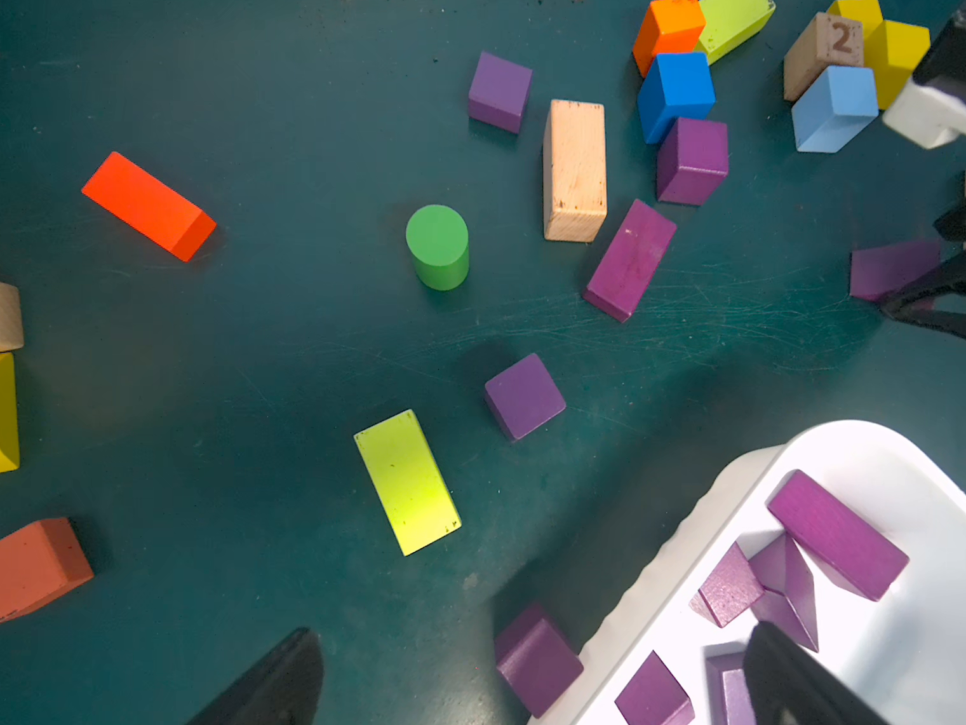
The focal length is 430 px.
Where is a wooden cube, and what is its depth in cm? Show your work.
Position in the image: (575, 133)
Opposite edges: (543, 171), (606, 170)
Size in pixels = √((606 - 543)² + (171 - 170)²) = 63 px
Actual size ≈ 3.2 cm
Depth = focal length · actual size / size in pixels = 430 · 3.2 / 63 = 21.8 cm
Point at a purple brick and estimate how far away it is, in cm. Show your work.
Position in the image: (625, 271)
Opposite edges: (604, 311), (657, 213)
Size in pixels = √((657 - 604)² + (311 - 213)²) = 111 px
Actual size ≈ 6.0 cm
Depth = focal length · actual size / size in pixels = 430 · 6.0 / 111 = 23.2 cm
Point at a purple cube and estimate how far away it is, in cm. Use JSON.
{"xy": [693, 157], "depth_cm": 22.7}
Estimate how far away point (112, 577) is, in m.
0.20
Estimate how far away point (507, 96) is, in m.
0.23
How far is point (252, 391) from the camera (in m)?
0.21
